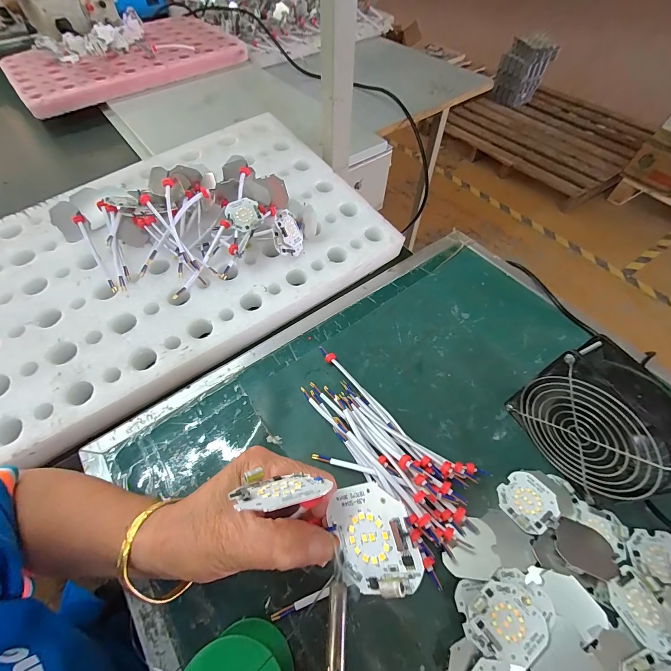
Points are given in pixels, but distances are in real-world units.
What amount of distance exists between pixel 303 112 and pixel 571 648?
2.985 ft

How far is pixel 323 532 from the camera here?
0.540ft

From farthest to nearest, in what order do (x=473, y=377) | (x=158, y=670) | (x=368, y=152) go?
(x=368, y=152), (x=473, y=377), (x=158, y=670)

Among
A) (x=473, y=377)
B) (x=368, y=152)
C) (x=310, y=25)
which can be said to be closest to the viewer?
(x=473, y=377)

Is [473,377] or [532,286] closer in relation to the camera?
[473,377]

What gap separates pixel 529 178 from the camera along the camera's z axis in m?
1.937

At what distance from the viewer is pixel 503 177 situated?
2003 millimetres

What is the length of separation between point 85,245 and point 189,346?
0.770 feet

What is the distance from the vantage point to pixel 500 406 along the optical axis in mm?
367

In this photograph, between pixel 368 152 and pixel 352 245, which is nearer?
pixel 352 245

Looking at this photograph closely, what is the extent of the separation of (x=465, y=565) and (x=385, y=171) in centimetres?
70.3

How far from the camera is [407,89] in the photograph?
114.3 centimetres

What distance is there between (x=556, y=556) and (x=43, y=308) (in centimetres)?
60.3

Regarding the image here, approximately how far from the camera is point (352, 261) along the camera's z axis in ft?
1.475

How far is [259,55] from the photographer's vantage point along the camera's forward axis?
3.102 ft

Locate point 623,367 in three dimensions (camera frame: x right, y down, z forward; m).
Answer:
(0.236, 0.028, 0.273)

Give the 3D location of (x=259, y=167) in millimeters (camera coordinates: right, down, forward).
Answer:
(-125, -271, 527)

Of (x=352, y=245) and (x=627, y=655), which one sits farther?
(x=352, y=245)

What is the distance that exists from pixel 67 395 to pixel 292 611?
0.307m

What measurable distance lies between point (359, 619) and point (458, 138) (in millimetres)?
2500

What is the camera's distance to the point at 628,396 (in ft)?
0.827

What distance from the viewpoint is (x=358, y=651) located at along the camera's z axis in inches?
9.72

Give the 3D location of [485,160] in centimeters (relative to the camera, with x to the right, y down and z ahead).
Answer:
(92.8, -108.0, 207.8)
